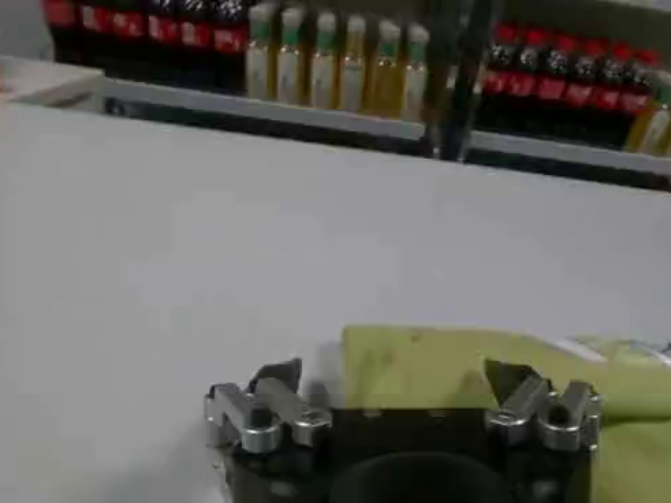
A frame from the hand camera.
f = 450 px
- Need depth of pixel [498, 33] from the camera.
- About 101.4 cm.
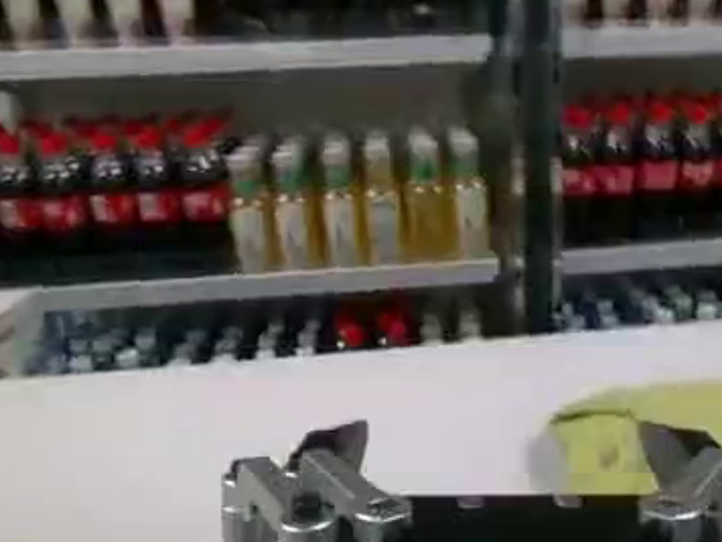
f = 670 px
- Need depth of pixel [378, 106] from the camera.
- About 136.3 cm.
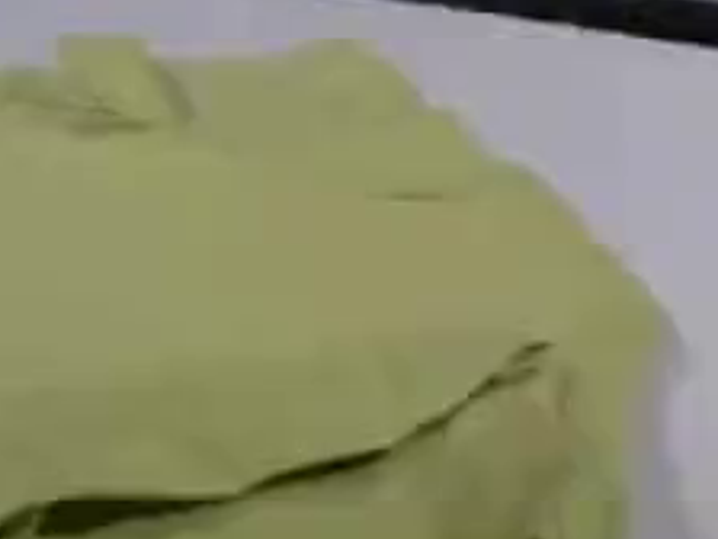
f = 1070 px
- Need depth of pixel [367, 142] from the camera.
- About 44.6 cm.
